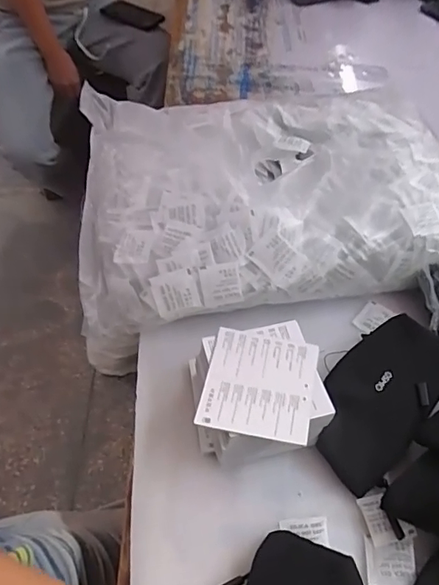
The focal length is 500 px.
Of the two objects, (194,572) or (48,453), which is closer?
(194,572)

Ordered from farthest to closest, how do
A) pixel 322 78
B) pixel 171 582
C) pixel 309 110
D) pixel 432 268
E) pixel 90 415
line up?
pixel 90 415
pixel 322 78
pixel 309 110
pixel 432 268
pixel 171 582

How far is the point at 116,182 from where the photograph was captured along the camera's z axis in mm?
601

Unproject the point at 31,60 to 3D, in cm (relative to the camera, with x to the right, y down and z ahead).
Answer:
(-49.6, -60.5, 144.8)

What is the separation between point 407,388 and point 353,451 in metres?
0.080

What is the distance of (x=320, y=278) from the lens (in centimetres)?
51.9

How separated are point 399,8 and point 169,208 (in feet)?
2.941

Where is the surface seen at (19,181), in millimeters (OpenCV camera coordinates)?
(-697, -379, 1860)

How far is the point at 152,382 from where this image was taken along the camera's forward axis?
0.494 meters

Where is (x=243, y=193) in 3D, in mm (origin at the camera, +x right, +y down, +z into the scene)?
(26, -101, 539)

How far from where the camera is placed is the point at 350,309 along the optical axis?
0.561 metres

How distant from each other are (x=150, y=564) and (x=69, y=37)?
59.70 inches

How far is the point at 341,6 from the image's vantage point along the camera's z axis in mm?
1129

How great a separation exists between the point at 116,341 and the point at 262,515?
95.8 centimetres

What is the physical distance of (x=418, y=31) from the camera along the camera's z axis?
1.074 m

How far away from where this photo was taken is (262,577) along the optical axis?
35.7 centimetres

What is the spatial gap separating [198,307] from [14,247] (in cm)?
149.7

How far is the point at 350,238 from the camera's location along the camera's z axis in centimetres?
52.2

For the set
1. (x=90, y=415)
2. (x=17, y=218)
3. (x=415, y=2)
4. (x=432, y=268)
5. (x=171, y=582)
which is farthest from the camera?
(x=17, y=218)

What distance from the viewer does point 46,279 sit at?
1723mm

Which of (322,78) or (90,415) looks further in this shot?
(90,415)

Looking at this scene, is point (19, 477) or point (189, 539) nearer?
point (189, 539)

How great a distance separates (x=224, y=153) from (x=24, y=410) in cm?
101.0
